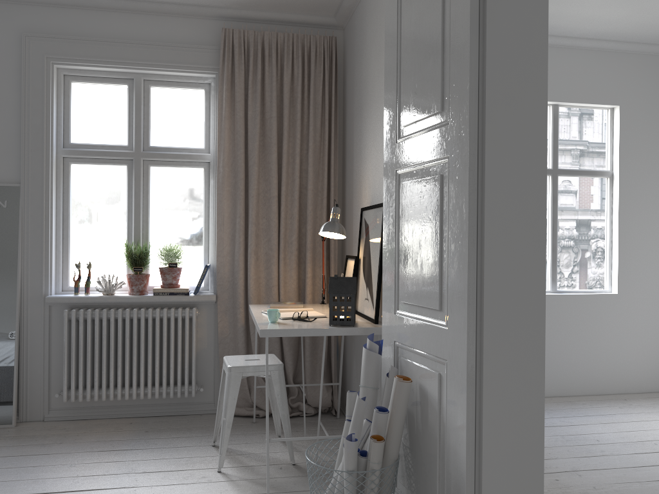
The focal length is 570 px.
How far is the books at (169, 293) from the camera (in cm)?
391.4
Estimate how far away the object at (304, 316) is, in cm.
297.1
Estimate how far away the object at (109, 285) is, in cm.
382.4
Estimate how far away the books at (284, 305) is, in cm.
361.6
